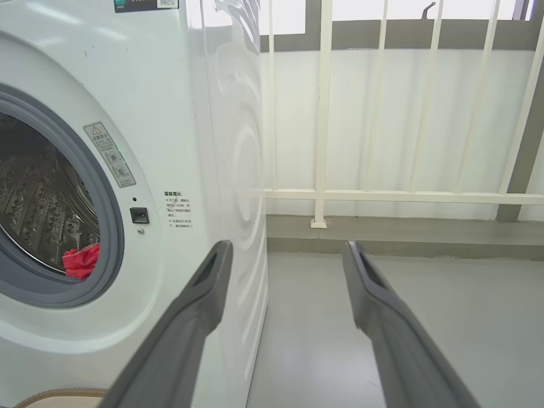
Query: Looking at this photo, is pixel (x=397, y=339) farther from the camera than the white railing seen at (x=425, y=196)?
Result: no
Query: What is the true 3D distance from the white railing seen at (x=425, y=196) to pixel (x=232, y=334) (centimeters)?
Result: 96.3
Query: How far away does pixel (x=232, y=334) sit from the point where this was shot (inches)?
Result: 17.3
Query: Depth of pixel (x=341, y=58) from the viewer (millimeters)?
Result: 1013
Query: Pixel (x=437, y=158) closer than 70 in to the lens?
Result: yes
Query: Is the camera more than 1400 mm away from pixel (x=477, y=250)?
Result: no
